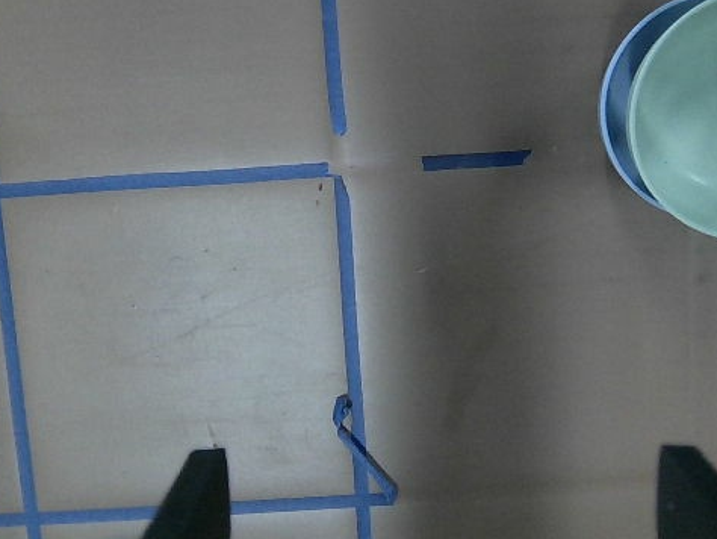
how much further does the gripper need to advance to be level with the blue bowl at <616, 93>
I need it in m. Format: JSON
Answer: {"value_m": 0.279}
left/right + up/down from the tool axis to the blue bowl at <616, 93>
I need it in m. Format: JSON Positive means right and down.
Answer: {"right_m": 0.124, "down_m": -0.096}
